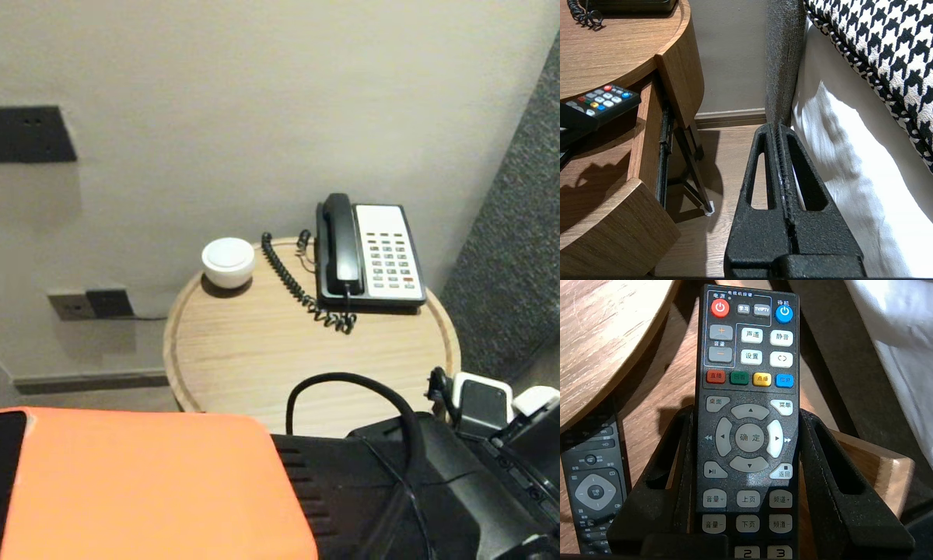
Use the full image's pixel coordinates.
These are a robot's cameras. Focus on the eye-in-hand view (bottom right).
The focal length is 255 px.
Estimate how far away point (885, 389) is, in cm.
43.7
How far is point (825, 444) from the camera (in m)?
0.084
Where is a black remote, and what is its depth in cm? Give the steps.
Position in the image: (749, 358)
Endpoints: (695, 421), (798, 422)
Apparent size = √((798 - 695)² + (422 - 421)²) = 103 px
Physical size ≈ 3.7 cm
Depth = focal length × physical size / apparent size = 255 × 3.7 / 103 = 9.2 cm
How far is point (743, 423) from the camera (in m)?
0.089
